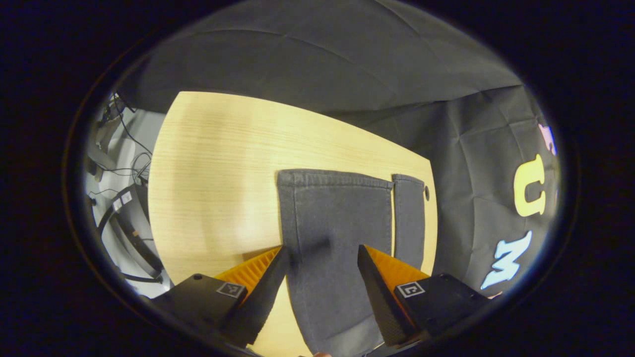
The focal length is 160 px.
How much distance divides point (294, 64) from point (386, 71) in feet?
1.21

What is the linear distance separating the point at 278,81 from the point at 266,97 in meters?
0.07

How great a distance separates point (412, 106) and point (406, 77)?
0.16 m

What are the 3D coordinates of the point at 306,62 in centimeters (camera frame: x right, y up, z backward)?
(-3.4, 41.9, -36.2)

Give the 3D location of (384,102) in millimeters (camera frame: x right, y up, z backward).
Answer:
(261, 345, -510)

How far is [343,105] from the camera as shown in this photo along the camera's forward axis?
47.5cm

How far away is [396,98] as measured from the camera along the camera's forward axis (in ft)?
1.68

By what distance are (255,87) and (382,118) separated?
47.5 cm

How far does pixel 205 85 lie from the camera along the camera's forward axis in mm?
306

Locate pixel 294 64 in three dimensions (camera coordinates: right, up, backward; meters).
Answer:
(-0.071, 0.407, -0.356)

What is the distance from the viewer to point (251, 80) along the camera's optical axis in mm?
341

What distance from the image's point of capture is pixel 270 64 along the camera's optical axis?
0.33 m

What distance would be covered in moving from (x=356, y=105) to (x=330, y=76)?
152mm

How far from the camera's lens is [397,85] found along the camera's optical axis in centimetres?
47.9

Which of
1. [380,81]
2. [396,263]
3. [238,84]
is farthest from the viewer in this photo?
[380,81]

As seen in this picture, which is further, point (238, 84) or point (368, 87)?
point (368, 87)

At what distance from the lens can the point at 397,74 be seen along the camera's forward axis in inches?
17.74

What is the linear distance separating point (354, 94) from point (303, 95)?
184 millimetres

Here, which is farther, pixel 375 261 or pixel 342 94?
pixel 342 94

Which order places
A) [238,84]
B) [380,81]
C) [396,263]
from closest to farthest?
[396,263]
[238,84]
[380,81]

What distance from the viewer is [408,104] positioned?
533 millimetres

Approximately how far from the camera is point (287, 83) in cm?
38.2
